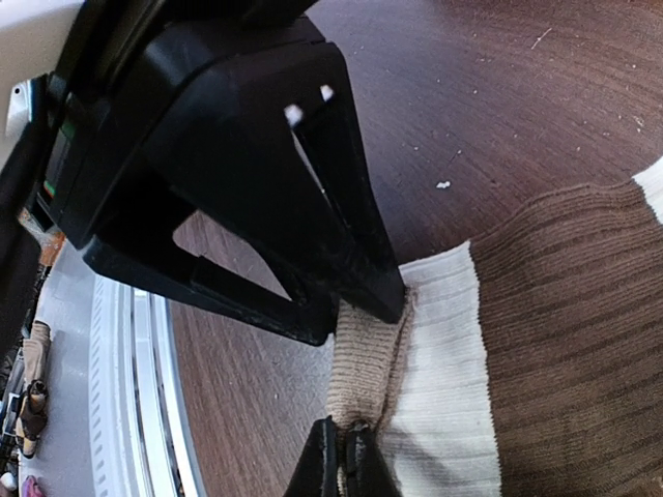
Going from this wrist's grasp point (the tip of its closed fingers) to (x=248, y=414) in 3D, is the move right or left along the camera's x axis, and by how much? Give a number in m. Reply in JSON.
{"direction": "left", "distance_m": 0.037}

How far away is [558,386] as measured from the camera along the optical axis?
6.9cm

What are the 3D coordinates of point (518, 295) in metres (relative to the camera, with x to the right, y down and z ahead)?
(0.049, 0.013, 0.085)

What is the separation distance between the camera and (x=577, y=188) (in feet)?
0.274

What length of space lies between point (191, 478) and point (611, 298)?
0.174 m

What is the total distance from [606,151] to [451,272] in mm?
66

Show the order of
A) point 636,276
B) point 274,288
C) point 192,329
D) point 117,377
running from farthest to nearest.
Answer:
point 117,377
point 192,329
point 274,288
point 636,276

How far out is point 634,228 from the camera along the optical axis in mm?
71

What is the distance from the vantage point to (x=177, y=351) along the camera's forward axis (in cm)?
17.1

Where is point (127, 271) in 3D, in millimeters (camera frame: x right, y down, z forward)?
(-53, 6, 78)

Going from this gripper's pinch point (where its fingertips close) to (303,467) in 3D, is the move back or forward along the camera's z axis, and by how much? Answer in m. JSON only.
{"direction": "back", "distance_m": 0.026}

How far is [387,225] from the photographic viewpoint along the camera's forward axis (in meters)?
0.126

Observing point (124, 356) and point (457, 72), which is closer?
point (457, 72)

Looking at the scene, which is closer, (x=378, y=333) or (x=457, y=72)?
(x=378, y=333)

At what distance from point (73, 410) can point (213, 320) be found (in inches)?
8.75

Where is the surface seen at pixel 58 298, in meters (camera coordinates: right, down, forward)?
(-0.430, 0.081, 0.421)

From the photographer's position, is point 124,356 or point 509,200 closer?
point 509,200

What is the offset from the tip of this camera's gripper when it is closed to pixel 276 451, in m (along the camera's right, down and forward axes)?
(-0.023, 0.019, 0.018)

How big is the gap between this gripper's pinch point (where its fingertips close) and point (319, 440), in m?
0.017

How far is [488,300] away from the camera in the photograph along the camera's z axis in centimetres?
9.0

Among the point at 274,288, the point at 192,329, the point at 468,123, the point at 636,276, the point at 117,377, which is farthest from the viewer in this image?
the point at 117,377

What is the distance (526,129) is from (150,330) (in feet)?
0.746

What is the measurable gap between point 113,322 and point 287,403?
0.198 metres

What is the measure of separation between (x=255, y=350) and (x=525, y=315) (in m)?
0.103

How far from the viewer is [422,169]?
0.419 ft

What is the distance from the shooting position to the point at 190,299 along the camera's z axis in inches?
3.45

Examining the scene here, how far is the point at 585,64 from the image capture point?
0.330ft
